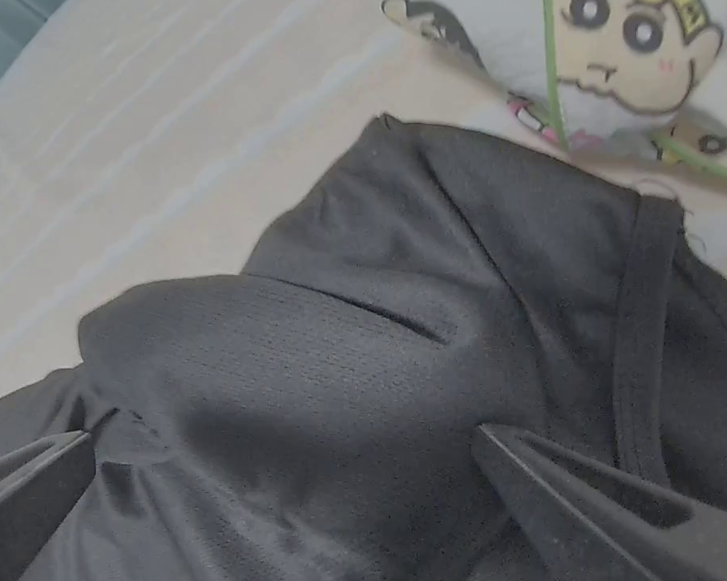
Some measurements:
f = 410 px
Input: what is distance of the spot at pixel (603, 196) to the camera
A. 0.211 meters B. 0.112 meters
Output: B
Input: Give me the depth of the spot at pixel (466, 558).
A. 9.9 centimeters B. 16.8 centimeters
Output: A
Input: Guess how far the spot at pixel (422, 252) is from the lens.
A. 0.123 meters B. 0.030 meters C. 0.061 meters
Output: A
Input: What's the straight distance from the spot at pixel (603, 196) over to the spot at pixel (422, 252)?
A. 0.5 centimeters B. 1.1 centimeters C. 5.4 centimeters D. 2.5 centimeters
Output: C
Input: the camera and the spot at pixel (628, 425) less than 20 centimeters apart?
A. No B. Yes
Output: B
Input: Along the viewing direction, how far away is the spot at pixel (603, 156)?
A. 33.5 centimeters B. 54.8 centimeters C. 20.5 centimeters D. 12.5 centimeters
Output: D
